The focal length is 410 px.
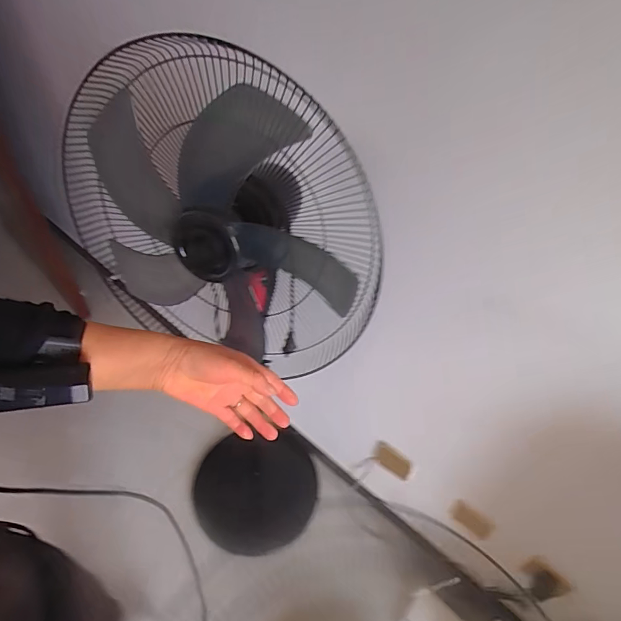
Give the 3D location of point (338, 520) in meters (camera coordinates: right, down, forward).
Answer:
(0.085, 0.635, 1.250)

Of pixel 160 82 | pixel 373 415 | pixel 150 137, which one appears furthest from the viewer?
pixel 373 415

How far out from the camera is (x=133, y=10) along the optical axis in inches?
18.70

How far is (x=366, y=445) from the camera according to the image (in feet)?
3.564

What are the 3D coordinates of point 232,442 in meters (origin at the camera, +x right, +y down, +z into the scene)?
(-0.254, 0.432, 1.353)

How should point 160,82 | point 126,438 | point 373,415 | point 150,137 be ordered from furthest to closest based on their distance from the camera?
point 126,438
point 373,415
point 150,137
point 160,82

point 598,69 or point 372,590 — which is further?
point 372,590

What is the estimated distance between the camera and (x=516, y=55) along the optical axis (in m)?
0.326

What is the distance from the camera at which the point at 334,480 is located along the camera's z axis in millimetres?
1316

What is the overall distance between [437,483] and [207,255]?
2.624 feet

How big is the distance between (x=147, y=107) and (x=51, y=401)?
0.372m

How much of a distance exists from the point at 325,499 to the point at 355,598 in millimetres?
267

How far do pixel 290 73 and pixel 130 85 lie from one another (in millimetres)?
244

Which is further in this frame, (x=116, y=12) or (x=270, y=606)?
(x=270, y=606)

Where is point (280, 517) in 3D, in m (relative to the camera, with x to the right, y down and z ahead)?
(-0.088, 0.608, 1.220)

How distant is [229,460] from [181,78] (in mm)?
1144

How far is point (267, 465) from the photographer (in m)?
1.304

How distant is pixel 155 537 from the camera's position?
1112 millimetres

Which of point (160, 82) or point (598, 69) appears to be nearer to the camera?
point (598, 69)

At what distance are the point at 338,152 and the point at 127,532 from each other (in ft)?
3.724

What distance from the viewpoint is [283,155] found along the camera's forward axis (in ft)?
1.548

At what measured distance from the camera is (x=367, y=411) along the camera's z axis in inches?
40.16

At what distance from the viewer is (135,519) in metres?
1.129
